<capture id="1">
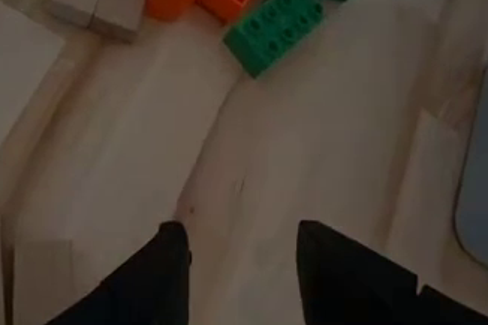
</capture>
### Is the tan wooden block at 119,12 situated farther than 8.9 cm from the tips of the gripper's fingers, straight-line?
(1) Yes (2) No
1

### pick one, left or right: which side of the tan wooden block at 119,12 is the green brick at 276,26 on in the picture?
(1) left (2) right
2

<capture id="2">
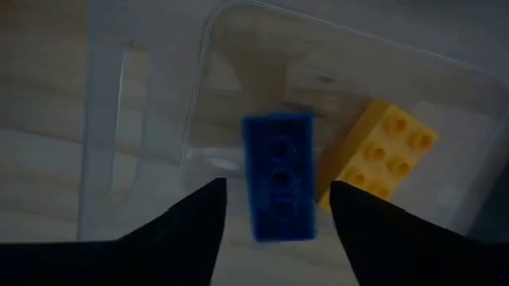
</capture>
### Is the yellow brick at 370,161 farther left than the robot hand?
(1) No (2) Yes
1

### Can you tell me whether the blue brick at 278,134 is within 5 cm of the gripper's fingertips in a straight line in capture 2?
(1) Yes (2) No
1

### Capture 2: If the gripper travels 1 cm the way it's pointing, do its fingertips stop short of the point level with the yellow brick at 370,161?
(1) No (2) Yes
2

